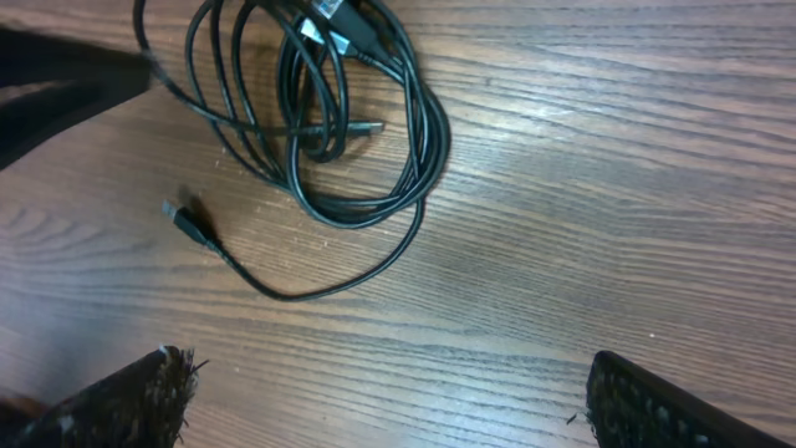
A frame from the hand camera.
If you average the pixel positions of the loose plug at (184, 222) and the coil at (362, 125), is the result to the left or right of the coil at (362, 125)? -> left
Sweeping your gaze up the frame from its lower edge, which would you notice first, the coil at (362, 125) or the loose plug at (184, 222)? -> the loose plug
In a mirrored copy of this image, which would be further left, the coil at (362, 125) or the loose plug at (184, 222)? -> the coil
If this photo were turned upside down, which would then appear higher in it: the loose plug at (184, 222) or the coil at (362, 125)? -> the loose plug
